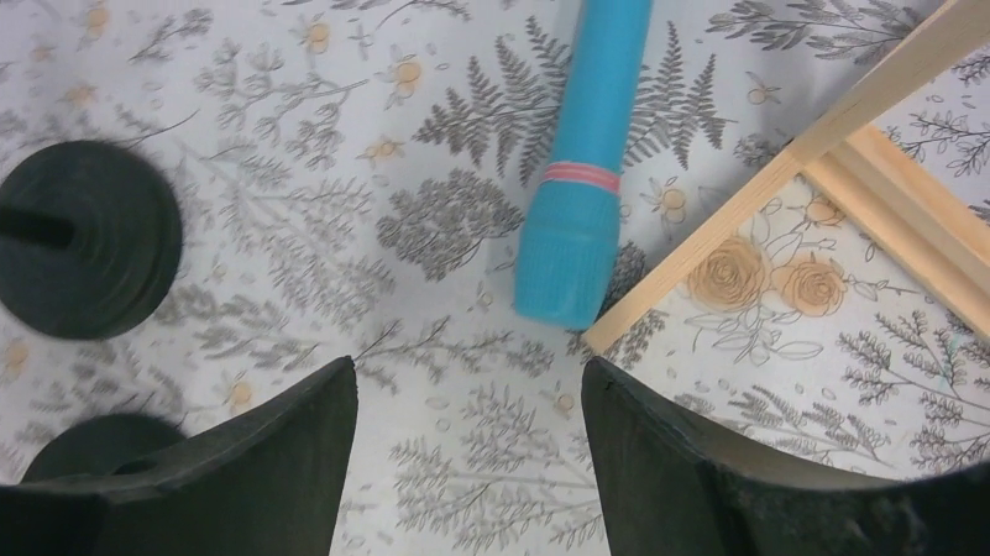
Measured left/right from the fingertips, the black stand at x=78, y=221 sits 21cm to the left.
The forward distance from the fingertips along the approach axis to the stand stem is 11cm.
